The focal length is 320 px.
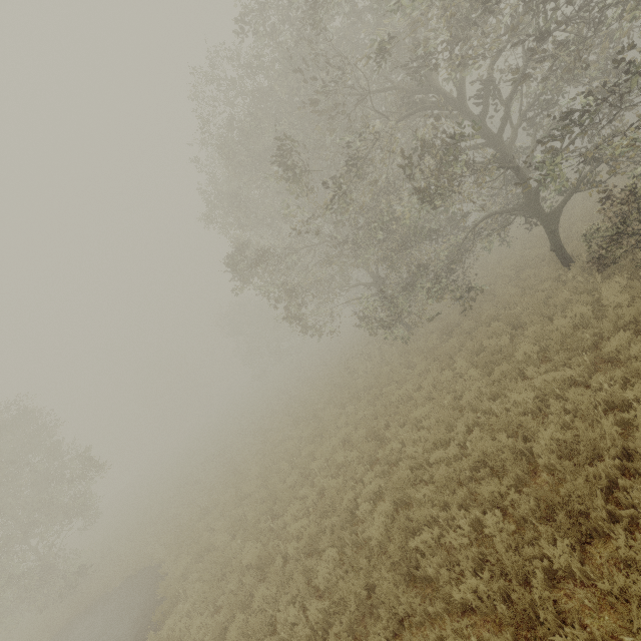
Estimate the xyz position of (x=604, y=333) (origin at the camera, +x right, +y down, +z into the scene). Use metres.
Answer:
(7.42, 0.33, 8.38)

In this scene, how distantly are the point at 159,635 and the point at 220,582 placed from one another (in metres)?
1.96

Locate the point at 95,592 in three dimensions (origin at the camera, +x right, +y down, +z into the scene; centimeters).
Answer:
(-1116, 1350, 1591)

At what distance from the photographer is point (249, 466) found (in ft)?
55.7

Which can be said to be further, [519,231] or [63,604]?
[519,231]

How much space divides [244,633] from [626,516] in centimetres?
775

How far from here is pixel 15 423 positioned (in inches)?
733

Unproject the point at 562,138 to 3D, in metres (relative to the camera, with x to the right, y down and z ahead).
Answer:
(6.43, -4.83, 8.52)

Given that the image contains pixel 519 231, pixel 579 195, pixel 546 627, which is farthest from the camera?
pixel 519 231

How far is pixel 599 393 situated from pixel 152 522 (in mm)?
24019

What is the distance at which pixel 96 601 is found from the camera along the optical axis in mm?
15672

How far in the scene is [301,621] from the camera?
6500 mm

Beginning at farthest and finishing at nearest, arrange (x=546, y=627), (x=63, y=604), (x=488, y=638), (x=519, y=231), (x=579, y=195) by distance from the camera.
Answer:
(x=519, y=231) → (x=579, y=195) → (x=63, y=604) → (x=488, y=638) → (x=546, y=627)

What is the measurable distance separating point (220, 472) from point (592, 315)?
19683mm

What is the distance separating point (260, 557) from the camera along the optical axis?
8602mm

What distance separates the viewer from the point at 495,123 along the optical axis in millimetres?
34156

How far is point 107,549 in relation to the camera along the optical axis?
20406mm

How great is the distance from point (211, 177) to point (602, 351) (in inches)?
777

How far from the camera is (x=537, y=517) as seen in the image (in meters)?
5.45

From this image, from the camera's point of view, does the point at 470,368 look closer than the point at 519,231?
Yes

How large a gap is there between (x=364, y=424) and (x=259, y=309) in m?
33.6

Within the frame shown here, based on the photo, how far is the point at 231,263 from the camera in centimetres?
1545

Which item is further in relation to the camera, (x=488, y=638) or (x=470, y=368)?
(x=470, y=368)
